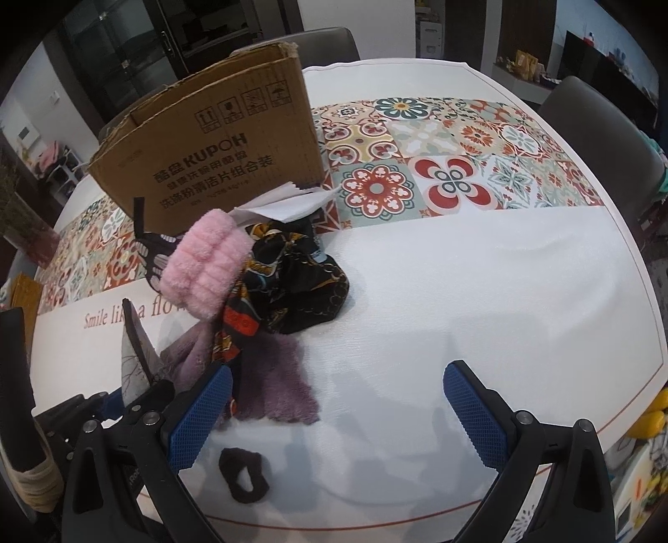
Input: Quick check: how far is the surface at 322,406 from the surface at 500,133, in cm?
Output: 45 cm
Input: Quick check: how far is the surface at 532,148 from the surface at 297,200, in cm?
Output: 38 cm
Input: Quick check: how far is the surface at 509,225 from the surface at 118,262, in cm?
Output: 53 cm
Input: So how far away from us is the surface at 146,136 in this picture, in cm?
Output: 15 cm
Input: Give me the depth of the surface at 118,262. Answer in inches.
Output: 11 in
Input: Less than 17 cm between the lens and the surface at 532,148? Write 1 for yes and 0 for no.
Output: 0
